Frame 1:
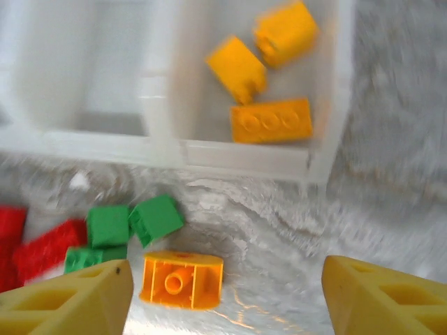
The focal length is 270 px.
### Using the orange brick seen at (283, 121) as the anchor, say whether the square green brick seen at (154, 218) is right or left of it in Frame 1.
left

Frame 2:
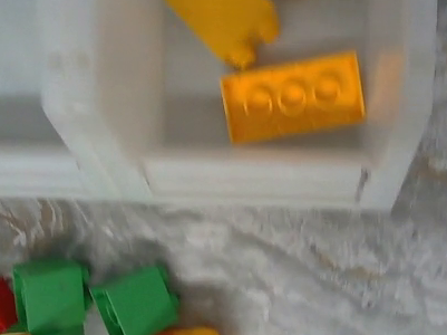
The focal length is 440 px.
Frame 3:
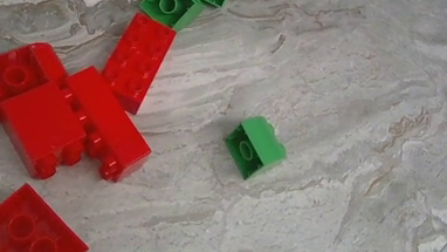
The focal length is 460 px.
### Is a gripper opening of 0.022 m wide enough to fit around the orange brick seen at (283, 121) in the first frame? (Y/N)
N

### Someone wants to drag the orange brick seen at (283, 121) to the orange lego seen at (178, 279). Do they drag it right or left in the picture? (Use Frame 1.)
left

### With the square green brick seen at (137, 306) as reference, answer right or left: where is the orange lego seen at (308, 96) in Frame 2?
right

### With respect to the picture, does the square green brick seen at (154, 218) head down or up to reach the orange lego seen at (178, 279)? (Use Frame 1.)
down

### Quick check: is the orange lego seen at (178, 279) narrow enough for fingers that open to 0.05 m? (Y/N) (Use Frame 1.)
Y

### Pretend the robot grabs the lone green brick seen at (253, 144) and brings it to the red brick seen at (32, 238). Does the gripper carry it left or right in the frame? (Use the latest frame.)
left

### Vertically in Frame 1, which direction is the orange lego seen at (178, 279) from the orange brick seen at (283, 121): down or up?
down

